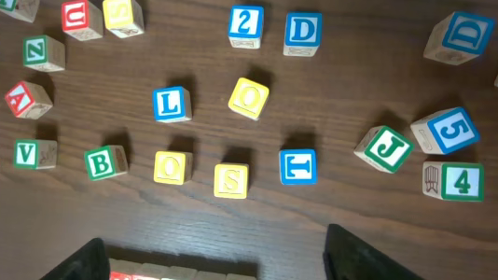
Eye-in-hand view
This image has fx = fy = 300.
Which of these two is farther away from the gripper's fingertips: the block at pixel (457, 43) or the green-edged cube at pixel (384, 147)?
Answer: the block
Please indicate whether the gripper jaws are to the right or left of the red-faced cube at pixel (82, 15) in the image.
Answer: right
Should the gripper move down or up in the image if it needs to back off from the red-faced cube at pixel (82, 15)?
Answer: down
